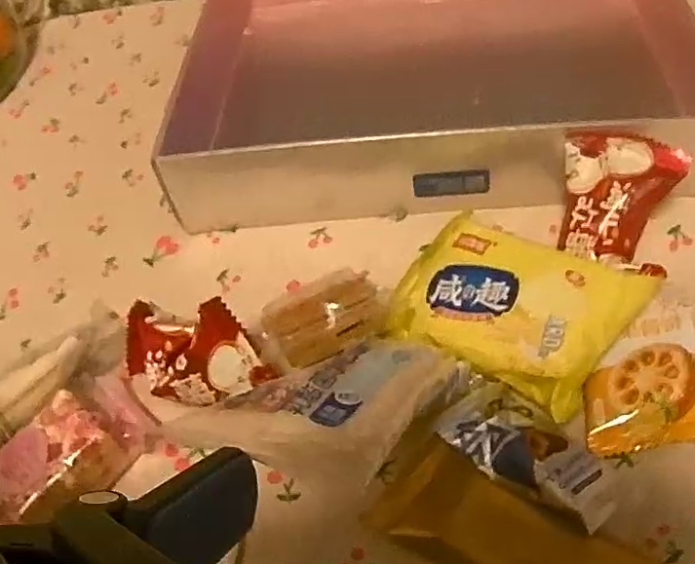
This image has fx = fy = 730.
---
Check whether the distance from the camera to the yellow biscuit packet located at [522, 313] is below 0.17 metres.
no

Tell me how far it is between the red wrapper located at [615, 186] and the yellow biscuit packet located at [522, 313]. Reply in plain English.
Roughly 0.064 metres in a straight line.

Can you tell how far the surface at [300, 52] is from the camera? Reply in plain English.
0.414 metres.

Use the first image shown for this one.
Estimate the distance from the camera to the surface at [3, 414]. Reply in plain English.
Estimated at 0.262 metres.

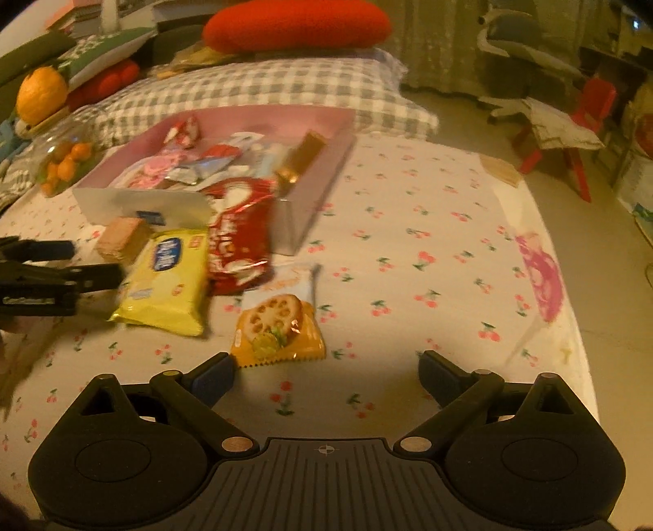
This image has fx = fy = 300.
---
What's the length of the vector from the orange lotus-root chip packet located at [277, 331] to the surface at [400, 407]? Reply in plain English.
My estimate is 0.073 metres.

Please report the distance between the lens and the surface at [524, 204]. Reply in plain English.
Depth: 0.255 metres.

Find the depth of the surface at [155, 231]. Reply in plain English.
Looks like 0.223 metres.

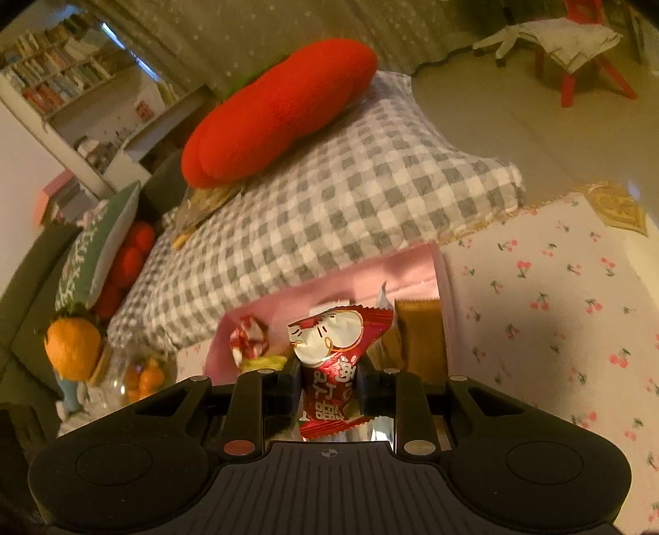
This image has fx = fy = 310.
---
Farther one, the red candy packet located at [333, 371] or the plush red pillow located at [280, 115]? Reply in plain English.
The more distant is the plush red pillow.

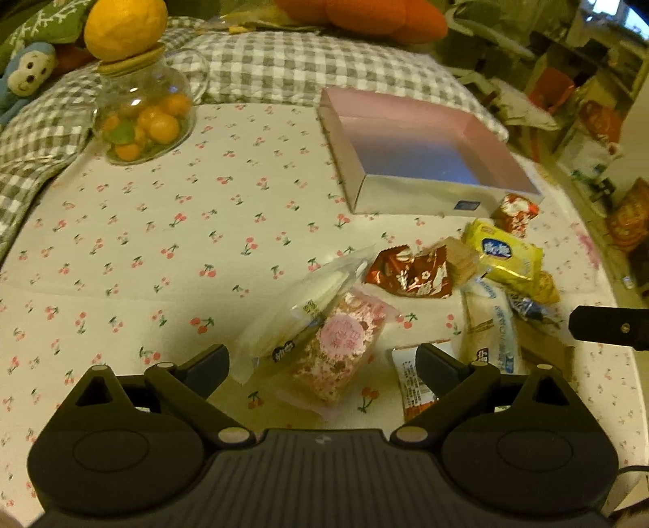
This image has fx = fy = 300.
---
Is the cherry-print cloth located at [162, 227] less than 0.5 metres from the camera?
yes

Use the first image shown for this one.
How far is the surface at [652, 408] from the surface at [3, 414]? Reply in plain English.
Just about 0.243 metres.

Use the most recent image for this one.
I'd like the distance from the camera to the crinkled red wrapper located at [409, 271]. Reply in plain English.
The camera is 0.219 metres from the crinkled red wrapper located at [409, 271].

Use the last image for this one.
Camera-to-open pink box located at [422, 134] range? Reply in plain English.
Maybe 0.396 metres.

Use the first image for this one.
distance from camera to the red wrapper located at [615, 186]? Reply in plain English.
Depth: 0.263 metres.

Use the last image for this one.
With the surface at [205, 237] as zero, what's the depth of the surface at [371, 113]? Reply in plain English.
The surface at [371, 113] is farther by 0.136 metres.

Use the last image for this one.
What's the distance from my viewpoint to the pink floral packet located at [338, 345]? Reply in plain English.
About 0.185 metres.

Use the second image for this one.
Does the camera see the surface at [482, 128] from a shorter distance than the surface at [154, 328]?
no

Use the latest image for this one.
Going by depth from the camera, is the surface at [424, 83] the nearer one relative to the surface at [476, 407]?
no

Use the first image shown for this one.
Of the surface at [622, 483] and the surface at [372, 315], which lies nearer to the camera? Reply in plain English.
The surface at [622, 483], by the look of it.

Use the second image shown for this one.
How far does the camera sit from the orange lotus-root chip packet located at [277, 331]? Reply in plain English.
Close to 0.154 metres.

